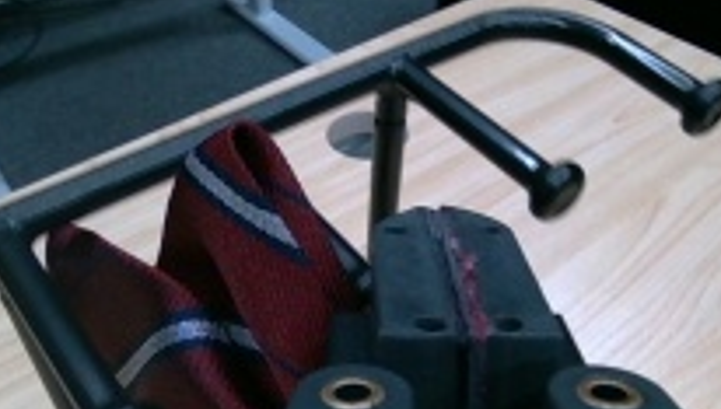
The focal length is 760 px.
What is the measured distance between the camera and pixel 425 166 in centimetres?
43.8

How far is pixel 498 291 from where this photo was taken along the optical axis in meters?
0.09

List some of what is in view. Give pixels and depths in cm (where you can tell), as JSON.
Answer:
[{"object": "dark red tie", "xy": [232, 246]}, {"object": "black rack", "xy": [145, 169], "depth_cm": 12.7}]

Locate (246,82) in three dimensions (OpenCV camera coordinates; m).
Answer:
(-0.244, -0.262, 1.644)

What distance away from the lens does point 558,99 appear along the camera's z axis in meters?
0.49

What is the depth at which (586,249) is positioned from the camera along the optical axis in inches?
15.30

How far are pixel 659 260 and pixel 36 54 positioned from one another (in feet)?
5.37

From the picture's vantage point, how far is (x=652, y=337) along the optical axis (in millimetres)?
347

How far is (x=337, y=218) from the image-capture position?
1.331 ft

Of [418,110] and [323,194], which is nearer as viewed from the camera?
[323,194]

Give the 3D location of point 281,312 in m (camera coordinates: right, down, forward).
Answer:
(-0.012, 0.016, 0.113)

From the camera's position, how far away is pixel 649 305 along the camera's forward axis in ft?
1.18

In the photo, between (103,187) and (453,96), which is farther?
(453,96)

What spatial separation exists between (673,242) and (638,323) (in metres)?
0.06

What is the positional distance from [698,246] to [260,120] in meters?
0.31

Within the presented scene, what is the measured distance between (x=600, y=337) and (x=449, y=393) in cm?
28.6

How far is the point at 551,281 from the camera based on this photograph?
1.221 feet

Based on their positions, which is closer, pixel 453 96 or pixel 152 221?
pixel 453 96
